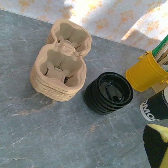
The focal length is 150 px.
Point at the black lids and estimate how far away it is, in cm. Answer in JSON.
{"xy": [109, 93], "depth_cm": 34.8}
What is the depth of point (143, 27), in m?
0.60
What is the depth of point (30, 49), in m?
0.40
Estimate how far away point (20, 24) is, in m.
0.44
